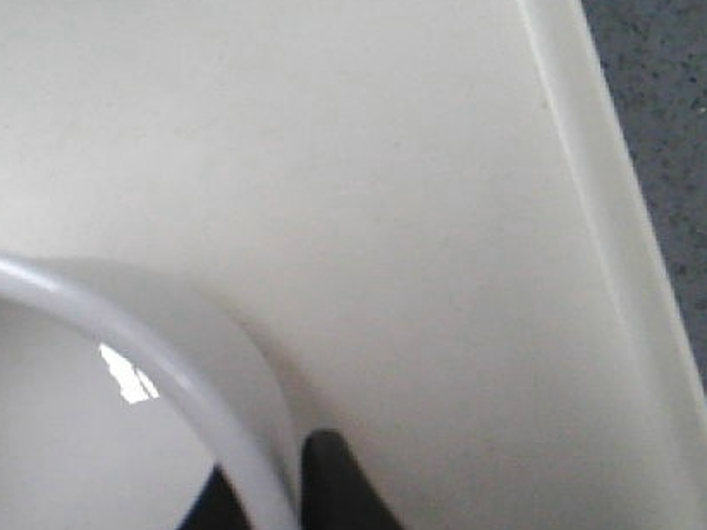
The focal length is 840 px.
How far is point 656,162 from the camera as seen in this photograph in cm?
22.8

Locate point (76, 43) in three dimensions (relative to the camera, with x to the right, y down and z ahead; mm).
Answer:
(-66, -53, 198)

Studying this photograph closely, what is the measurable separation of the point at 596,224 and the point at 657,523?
2.98 inches

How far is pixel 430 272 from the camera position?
0.695 feet

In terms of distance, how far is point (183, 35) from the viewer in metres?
0.203

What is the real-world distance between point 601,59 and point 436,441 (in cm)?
10.7

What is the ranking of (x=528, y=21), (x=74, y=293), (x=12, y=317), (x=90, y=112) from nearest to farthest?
(x=74, y=293)
(x=12, y=317)
(x=90, y=112)
(x=528, y=21)

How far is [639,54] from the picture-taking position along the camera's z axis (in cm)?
22.9

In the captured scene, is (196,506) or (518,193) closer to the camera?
(196,506)

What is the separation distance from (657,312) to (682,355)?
0.011m

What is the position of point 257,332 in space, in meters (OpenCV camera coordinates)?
(-0.023, 0.016, 0.203)

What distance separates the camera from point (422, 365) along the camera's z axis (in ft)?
0.690

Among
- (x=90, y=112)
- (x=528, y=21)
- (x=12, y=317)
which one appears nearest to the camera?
(x=12, y=317)

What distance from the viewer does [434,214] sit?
0.698 feet

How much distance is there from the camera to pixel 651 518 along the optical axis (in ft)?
0.716

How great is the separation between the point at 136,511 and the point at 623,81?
0.527 ft

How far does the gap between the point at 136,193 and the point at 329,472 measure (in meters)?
0.117

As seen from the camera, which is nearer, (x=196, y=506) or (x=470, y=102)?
(x=196, y=506)

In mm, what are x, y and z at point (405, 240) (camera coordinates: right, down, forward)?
(13, -6, 211)

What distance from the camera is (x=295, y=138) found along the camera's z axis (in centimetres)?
20.7

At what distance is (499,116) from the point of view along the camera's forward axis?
0.712 ft

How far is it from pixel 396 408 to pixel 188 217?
0.226 ft
